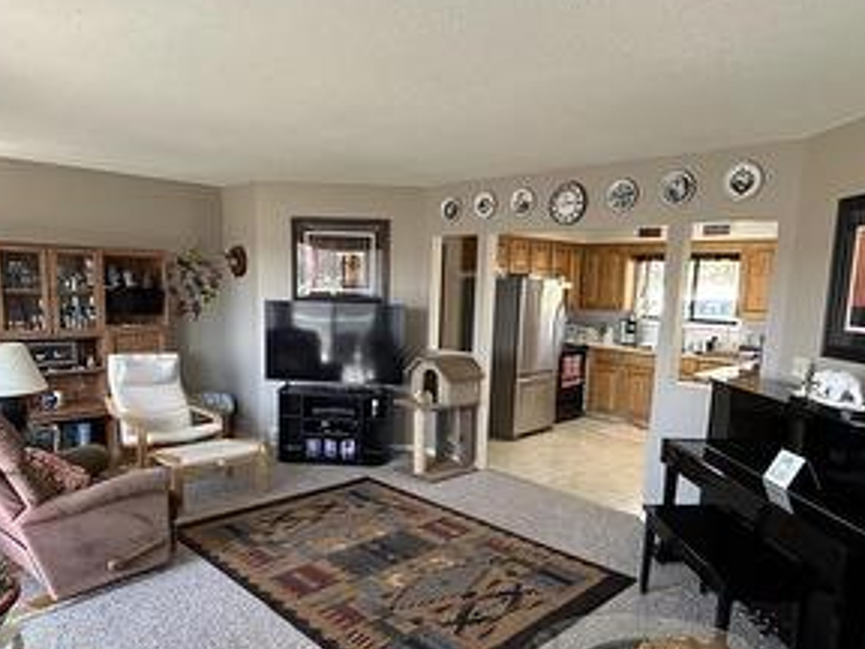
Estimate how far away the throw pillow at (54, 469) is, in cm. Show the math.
Edge pixels: (29, 474), (89, 475)
Physical size: about 28.0 cm
Size in the image = sqrt((89 - 29)^2 + (475 - 474)^2) = 60 px
Focal length: about 570 px
Depth = focal length * physical size / size in the image = 570 * 28.0 / 60 = 266.0 cm
